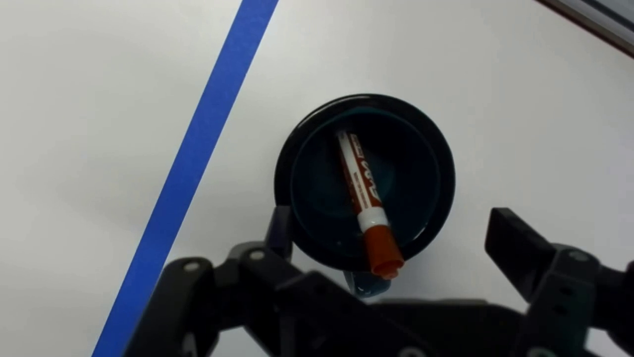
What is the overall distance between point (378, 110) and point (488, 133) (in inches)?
5.71

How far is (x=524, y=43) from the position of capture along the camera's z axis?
0.946 ft

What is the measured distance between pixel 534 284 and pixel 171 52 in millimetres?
264

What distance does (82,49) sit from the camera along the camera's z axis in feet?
0.852

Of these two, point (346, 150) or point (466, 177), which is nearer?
point (346, 150)

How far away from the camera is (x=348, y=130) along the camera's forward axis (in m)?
0.253

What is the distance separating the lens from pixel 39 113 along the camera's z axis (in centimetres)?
26.4

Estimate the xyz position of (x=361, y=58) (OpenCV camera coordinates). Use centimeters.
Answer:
(3.2, -9.3, 27.9)

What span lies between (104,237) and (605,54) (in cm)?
42.5

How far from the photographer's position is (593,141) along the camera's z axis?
30.7 cm

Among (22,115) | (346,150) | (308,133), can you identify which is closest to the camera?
(308,133)

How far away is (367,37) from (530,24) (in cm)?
13.0

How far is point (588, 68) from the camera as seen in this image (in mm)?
296

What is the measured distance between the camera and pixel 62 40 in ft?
0.845

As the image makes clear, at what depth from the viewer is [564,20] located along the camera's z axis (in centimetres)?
28.8

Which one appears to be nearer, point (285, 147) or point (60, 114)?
point (285, 147)

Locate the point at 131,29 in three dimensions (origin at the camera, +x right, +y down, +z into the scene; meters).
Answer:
(-0.135, -0.107, 0.260)

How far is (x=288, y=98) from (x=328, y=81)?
33 millimetres

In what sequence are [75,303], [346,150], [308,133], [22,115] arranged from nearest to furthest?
[308,133] → [346,150] → [22,115] → [75,303]

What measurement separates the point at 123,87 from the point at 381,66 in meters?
0.193

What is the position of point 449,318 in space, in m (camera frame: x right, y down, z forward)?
(0.032, 0.034, 0.090)

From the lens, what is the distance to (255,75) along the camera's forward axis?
0.897 ft

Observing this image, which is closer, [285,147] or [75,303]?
[285,147]
